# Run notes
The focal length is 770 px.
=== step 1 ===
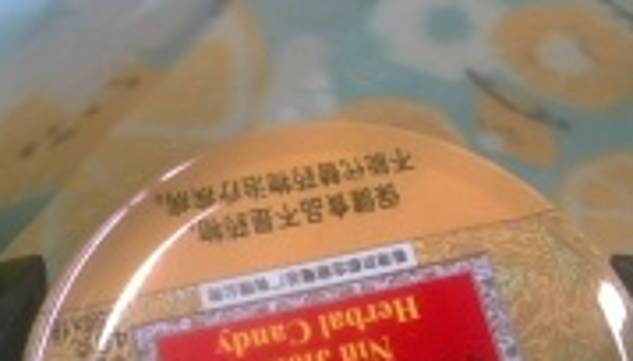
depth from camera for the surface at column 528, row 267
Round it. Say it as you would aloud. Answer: Seven centimetres
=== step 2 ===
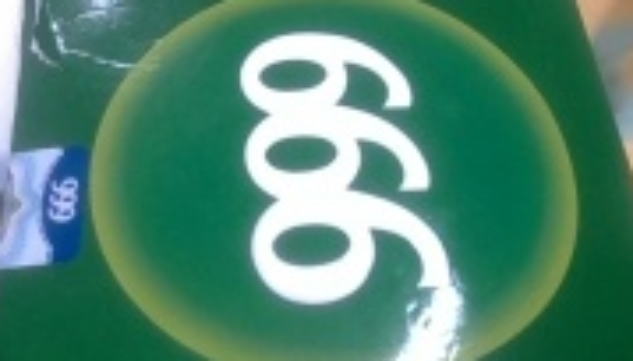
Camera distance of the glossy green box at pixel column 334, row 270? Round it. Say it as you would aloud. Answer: Seven centimetres
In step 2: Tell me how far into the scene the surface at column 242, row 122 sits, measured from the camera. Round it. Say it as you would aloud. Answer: Eight centimetres
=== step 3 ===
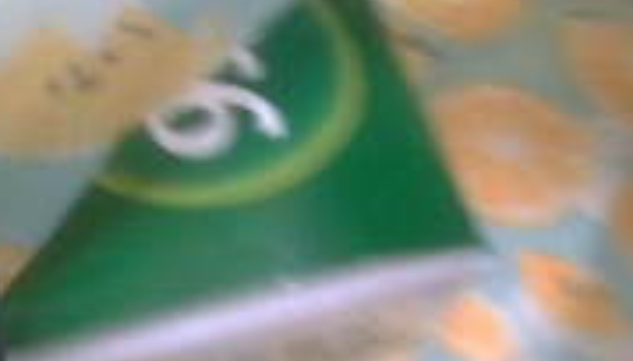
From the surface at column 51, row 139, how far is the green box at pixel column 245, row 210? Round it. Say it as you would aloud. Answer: Three centimetres
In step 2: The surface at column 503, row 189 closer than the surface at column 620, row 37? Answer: Yes
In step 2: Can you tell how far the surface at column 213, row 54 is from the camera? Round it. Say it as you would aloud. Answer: Eight centimetres
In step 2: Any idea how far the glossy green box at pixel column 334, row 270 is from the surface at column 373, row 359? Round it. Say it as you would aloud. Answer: One centimetre
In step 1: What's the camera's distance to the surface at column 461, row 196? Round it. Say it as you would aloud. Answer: Seven centimetres
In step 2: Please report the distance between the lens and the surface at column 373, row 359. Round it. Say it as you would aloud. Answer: Seven centimetres
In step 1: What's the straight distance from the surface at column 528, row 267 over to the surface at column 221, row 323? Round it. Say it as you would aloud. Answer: Three centimetres
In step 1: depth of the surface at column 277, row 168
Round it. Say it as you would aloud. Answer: Seven centimetres
